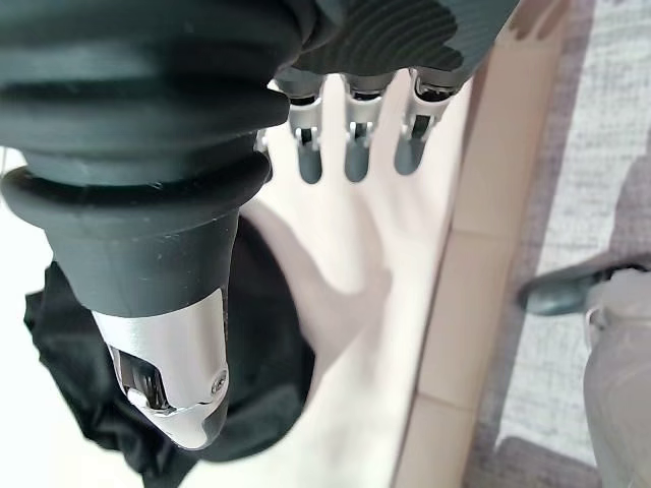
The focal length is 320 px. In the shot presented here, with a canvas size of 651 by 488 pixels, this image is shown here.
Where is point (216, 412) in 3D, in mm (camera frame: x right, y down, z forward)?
(-26, 43, 91)

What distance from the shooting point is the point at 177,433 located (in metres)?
0.09

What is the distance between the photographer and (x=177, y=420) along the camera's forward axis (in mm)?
84

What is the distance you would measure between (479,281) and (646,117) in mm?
375

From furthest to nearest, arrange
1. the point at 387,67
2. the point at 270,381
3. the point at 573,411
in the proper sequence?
the point at 573,411
the point at 270,381
the point at 387,67

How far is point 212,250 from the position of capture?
67mm

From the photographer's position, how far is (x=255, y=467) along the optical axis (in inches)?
12.70

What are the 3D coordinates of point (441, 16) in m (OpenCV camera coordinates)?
(0.029, -0.054, 0.072)

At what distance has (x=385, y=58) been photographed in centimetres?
8.6

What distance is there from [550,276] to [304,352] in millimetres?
453

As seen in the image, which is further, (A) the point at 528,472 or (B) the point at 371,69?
(A) the point at 528,472

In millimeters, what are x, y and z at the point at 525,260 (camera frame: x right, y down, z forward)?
(364, 2, 547)

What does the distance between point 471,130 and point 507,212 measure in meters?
0.10

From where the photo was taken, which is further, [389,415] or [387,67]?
[389,415]

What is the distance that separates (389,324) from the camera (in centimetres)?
35.8

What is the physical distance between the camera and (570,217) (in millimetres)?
509

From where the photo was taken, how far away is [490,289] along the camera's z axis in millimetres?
382

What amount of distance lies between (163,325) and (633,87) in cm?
69.8

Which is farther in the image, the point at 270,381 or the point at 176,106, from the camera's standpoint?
the point at 270,381

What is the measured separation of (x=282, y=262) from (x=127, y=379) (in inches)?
9.51

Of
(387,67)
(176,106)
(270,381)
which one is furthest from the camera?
(270,381)

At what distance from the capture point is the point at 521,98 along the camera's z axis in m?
0.37

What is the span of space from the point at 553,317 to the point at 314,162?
1.817 feet
